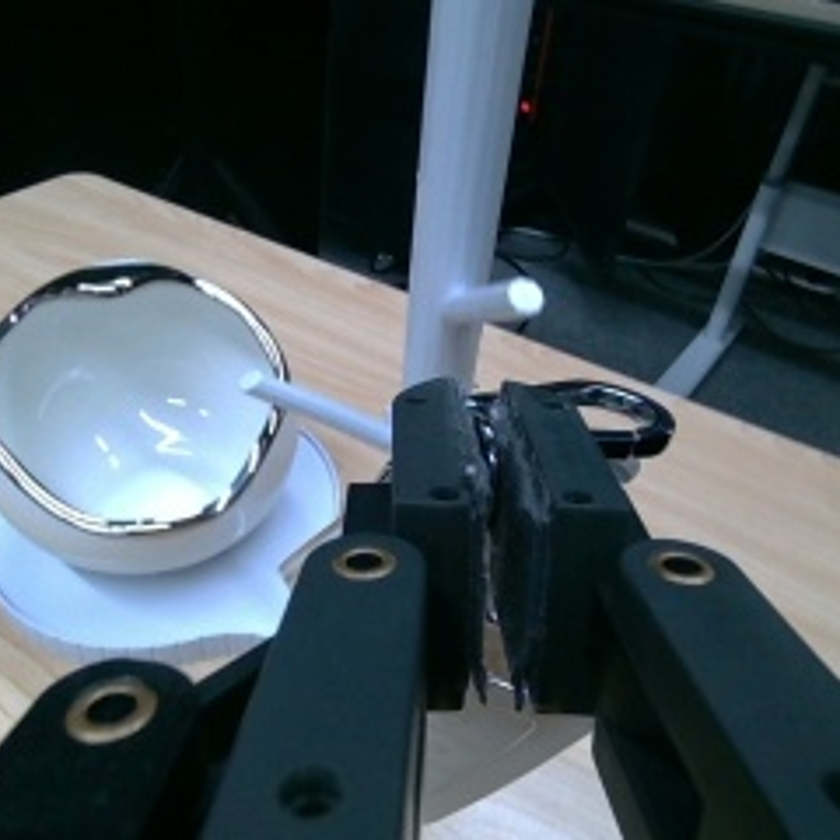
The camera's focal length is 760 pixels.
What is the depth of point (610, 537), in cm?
7.9
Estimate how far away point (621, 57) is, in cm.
149.6
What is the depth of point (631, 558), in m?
0.074
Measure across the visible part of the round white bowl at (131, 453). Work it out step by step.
Actual size ~ 12.5 cm
Edges: (108, 268), (151, 572)
Size in pixels = sqrt((151 - 108)**2 + (572 - 268)**2) = 307 px
